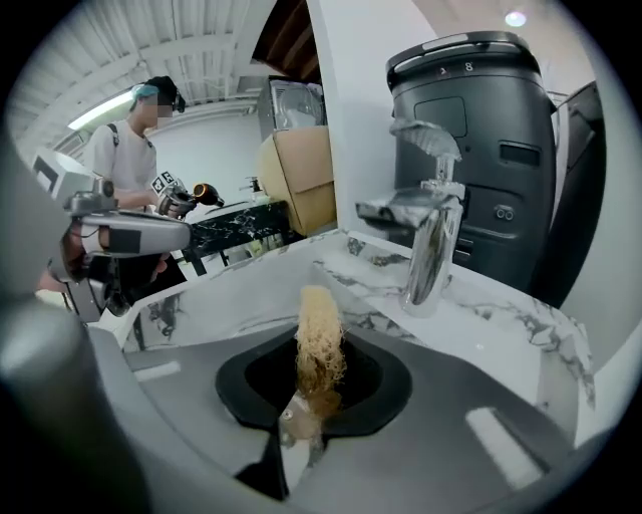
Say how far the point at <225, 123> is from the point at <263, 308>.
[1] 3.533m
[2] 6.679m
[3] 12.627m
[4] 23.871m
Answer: 1
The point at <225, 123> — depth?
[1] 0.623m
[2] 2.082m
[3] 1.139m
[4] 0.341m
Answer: 2
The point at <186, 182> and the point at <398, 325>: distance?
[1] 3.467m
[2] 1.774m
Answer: 1
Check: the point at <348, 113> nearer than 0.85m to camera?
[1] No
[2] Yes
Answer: 2
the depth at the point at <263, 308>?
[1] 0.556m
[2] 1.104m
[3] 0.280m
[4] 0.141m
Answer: 3
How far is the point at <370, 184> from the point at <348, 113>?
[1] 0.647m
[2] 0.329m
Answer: 2
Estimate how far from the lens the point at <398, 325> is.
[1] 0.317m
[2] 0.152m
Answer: 2
